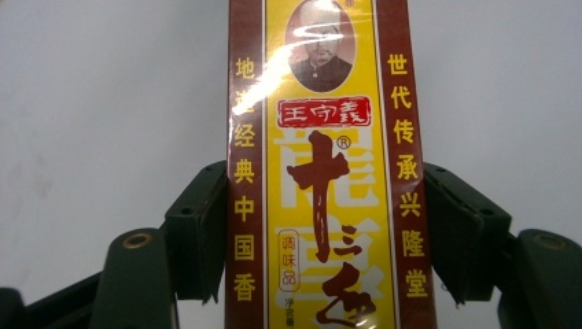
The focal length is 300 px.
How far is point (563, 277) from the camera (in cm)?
4.9
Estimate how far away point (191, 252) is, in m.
0.063
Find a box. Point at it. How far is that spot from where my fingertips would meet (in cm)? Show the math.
Where the fingertips would meet: at (318, 181), depth ≈ 11.2 cm
Box: at (328, 262), depth ≈ 7.4 cm
Forward = object depth − fingertip depth = 7.4 − 11.2 = -3.8 cm
Right of the fingertips ≈ -0.1 cm
Down from the fingertips ≈ 1.8 cm
Total distance = √(forward² + right² + down²) = √((-3.8)² + (-0.1)² + 1.8²) = 4.2 cm
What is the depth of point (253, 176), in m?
0.079
